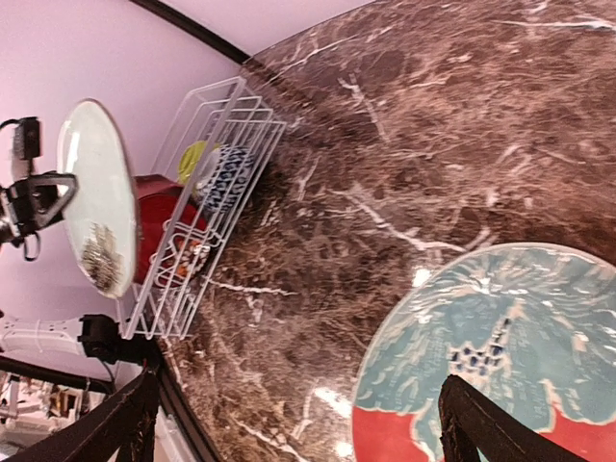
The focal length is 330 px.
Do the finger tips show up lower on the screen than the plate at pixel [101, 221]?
Yes.
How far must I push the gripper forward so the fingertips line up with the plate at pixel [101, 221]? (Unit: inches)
8.1 inches.
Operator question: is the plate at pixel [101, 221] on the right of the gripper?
No.
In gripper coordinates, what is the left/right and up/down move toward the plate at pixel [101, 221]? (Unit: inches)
7.9 inches left, 1.2 inches down.
